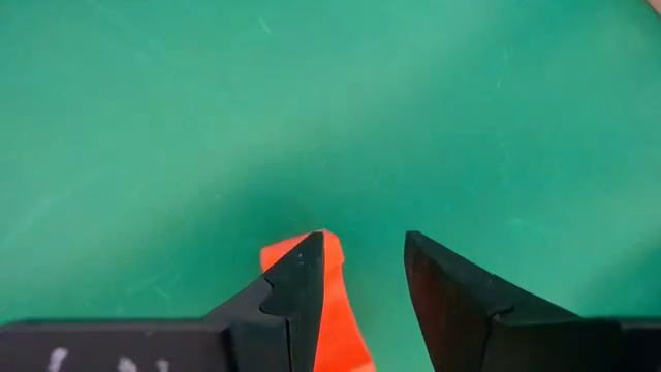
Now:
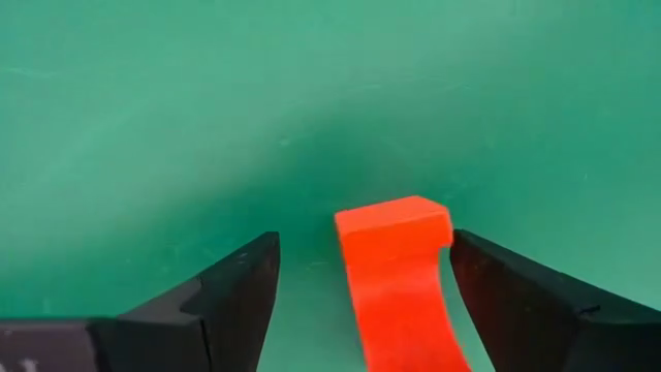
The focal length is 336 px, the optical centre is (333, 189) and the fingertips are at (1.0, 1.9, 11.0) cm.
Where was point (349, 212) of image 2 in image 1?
[271, 247]
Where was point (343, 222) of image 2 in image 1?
[265, 255]
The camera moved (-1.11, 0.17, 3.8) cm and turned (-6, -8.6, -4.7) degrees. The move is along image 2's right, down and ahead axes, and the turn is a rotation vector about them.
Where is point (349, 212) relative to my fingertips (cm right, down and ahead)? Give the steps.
Match in image 1: (271, 247)
Lens distortion: small
Without the rotation = (271, 247) rotated by (6, 8.6, 4.7) degrees = (320, 208)
Parallax in x = 320 - 349 = -29 px
Pixels from centre = 320 - 333 = -13 px
Depth = (focal length * move right - pixels from centre * move ahead) / parallax = (336 * (-1.11) - (-13) * 3.8) / (-29) = (-372.96 - (-49.4)) / (-29) = -323.56 / (-29) = 11.2 cm
Right of the camera = (x - centre x) * depth / focal length = (349 - 333) * 11.2 / 336 = 0.5 cm
Down from the camera = (y - centre y) * depth / focal length = (212 - 189) * 11.2 / 336 = 0.8 cm
From the fingertips = (right, down, depth) - fingertips = (0.5, 0.8, 11.2) - (1.0, 1.9, 11.0) = (-0.5, -1.1, 0.2) cm
If I closed now, would that point be between the fingertips? maybe
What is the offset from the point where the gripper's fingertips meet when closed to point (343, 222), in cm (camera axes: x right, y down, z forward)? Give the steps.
Match in image 1: (265, 255)
Lens distortion: small
Without the rotation = (265, 255) rotated by (6, 8.6, 4.7) degrees = (313, 215)
Parallax in x = 313 - 343 = -30 px
Pixels from centre = 313 - 333 = -20 px
Depth = (focal length * move right - pixels from centre * move ahead) / parallax = (336 * (-1.11) - (-20) * 3.8) / (-30) = (-372.96 - (-76)) / (-30) = -296.96 / (-30) = 9.9 cm
Right of the camera = (x - centre x) * depth / focal length = (343 - 333) * 9.9 / 336 = 0.3 cm
Down from the camera = (y - centre y) * depth / focal length = (222 - 189) * 9.9 / 336 = 1.0 cm
From the fingertips = (right, down, depth) - fingertips = (0.3, 1.0, 9.9) - (1.0, 1.9, 11.0) = (-0.7, -0.9, -1.1) cm
If I closed now, would that point be between the fingertips? maybe
